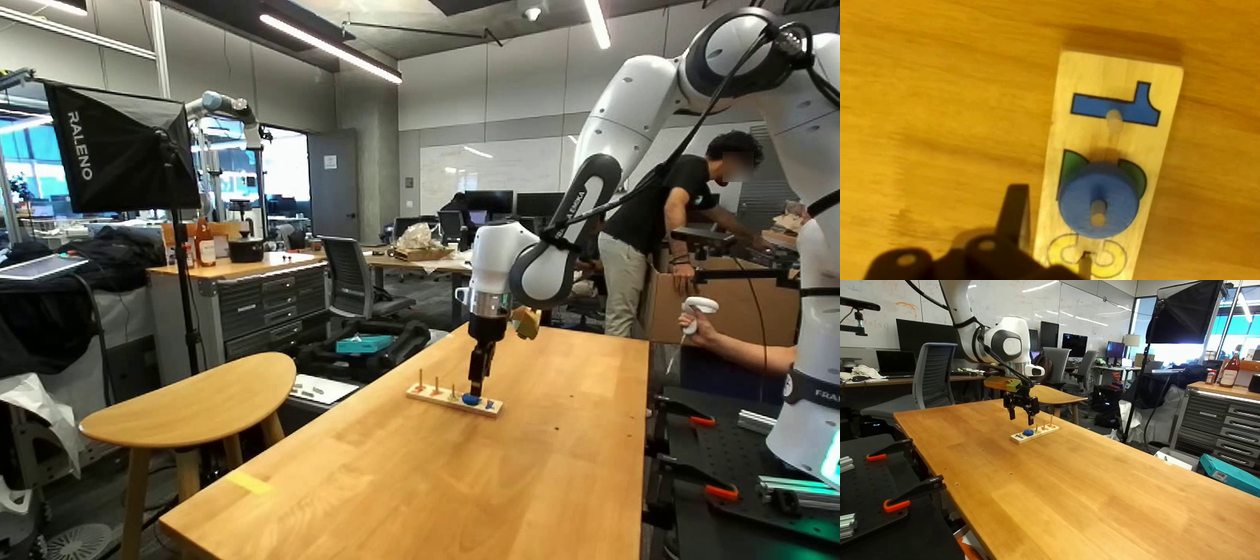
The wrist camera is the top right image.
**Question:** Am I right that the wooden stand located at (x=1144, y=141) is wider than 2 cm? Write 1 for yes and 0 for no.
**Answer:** 1

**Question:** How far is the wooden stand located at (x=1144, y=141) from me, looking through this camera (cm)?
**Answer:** 20.2 cm

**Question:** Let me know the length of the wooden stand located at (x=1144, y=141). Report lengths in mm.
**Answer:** 108 mm

